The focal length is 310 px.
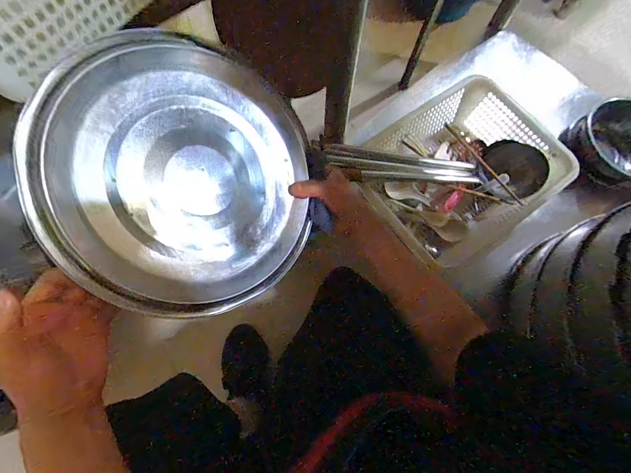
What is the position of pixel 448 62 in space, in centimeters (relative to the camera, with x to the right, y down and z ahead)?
(34.7, -45.2, 81.0)

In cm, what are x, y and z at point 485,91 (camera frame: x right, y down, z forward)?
(35.8, -30.6, 65.9)

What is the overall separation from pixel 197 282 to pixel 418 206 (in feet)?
1.686

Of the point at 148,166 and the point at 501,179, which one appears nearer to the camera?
the point at 148,166

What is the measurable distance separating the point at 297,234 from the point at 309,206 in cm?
4.0

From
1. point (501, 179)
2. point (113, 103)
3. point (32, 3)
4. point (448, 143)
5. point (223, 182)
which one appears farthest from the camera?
point (448, 143)

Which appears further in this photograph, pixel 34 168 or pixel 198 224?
pixel 198 224

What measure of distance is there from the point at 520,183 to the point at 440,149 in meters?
0.185

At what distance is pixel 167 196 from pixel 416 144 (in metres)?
0.540

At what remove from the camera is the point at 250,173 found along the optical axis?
375 millimetres

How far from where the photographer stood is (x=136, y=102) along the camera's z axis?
304mm

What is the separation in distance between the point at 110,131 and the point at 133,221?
0.087 metres

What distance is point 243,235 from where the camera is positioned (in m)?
0.371

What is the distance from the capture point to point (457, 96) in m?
0.666

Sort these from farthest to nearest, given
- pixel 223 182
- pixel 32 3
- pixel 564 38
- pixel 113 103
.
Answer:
pixel 564 38 → pixel 32 3 → pixel 223 182 → pixel 113 103

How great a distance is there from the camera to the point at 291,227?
15.59 inches

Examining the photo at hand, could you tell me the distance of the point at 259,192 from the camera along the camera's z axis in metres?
0.381

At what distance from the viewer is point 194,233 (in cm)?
34.2

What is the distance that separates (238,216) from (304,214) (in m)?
0.084

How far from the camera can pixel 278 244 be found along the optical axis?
0.386 m

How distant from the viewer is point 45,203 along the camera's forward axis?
262mm

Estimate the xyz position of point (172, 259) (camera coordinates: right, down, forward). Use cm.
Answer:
(-14.9, 2.4, 32.5)

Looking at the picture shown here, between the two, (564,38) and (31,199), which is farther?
(564,38)
